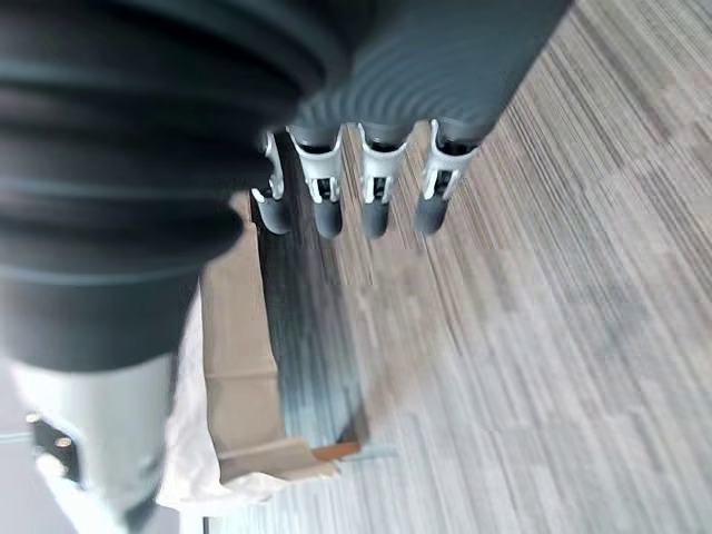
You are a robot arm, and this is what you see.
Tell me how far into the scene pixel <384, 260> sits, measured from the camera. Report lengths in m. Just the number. 1.03
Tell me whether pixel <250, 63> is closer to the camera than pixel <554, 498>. Yes.
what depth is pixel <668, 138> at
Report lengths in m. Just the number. 0.53
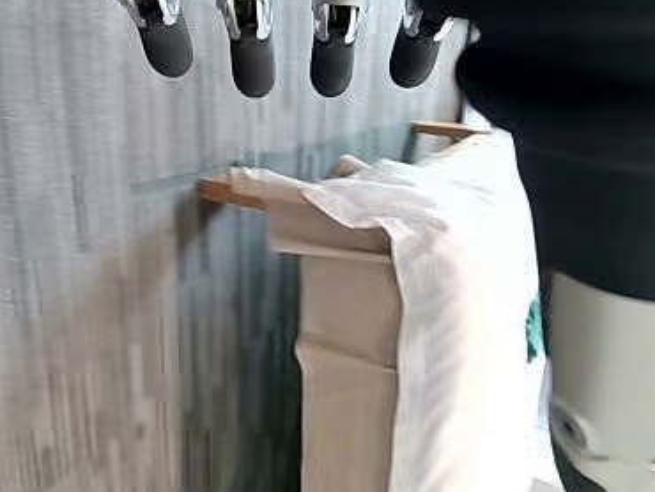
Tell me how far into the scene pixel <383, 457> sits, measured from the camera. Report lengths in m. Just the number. 0.99
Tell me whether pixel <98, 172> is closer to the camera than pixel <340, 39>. No.
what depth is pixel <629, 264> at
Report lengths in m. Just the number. 0.07
